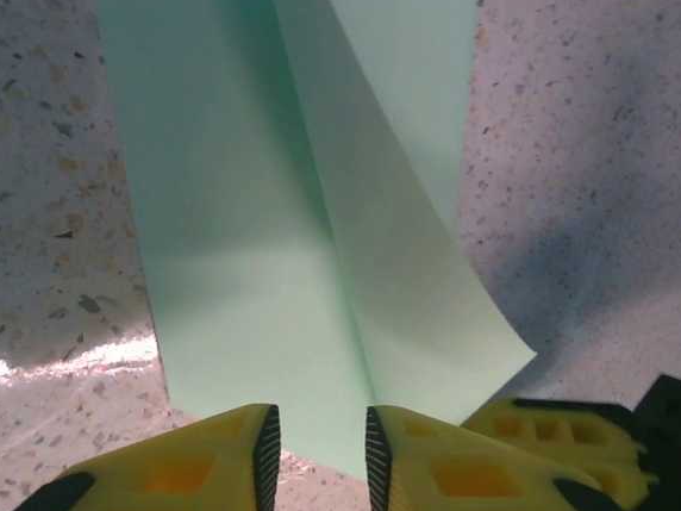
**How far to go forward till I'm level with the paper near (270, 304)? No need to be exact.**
around 0.04 m

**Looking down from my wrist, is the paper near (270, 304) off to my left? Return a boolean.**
true

